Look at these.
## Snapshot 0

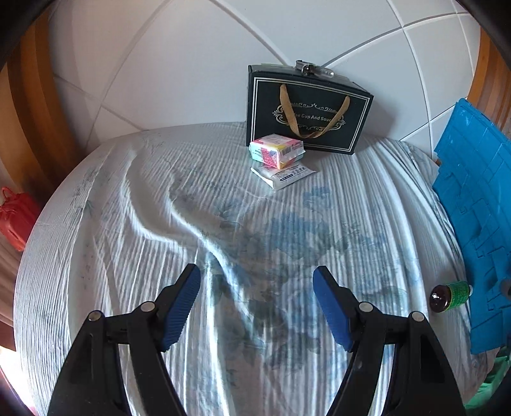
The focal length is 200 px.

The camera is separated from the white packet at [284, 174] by 36cm.
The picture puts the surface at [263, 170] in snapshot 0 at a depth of 37cm.
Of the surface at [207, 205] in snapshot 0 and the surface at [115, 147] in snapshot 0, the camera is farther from the surface at [115, 147] in snapshot 0.
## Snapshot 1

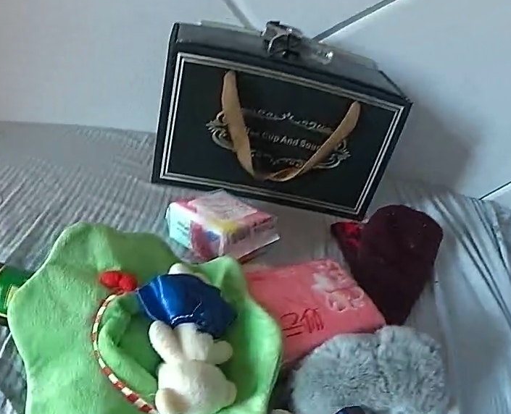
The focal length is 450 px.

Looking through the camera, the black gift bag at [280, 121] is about 49cm away.
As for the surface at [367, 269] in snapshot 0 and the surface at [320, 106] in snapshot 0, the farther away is the surface at [320, 106] in snapshot 0.
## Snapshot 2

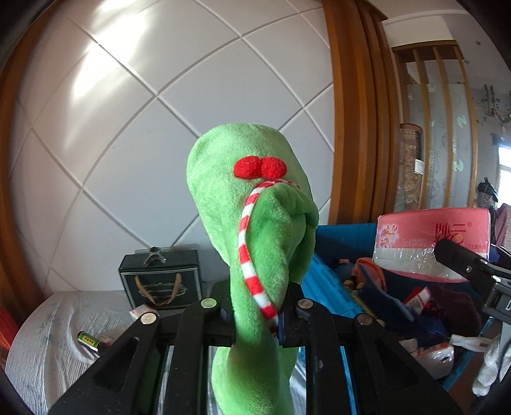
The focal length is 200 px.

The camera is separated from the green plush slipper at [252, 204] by 9cm.
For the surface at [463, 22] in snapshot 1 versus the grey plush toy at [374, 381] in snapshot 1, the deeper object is the surface at [463, 22] in snapshot 1.
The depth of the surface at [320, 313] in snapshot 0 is 23cm.
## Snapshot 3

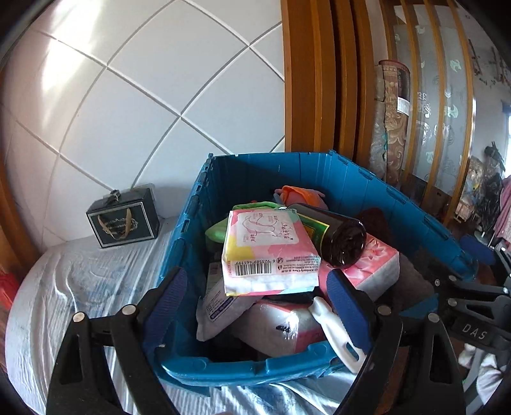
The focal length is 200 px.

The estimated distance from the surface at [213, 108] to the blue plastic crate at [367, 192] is 64cm.
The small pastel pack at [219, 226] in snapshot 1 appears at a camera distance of 41cm.
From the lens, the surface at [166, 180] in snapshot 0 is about 36cm away.
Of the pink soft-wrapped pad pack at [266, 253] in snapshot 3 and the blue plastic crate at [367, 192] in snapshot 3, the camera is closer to the pink soft-wrapped pad pack.
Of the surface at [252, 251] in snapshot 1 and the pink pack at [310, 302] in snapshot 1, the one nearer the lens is the pink pack at [310, 302] in snapshot 1.
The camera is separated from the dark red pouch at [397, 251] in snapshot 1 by 47cm.
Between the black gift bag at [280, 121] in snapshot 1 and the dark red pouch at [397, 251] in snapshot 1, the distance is 19cm.
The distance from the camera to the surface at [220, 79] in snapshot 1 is 46cm.
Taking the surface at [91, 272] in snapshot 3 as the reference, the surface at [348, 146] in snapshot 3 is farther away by 30cm.
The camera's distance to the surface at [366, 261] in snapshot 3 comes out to 17cm.
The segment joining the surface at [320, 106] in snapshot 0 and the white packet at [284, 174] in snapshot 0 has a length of 18cm.
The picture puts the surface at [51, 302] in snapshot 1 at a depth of 29cm.
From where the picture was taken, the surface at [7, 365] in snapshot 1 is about 29cm away.
